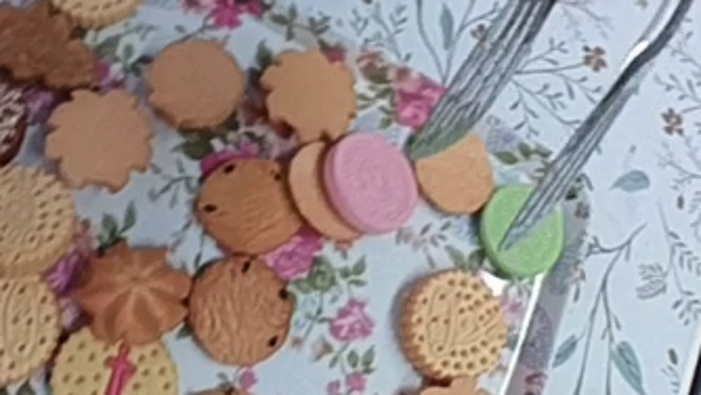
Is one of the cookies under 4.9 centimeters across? Yes
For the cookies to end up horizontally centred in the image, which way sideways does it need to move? Right
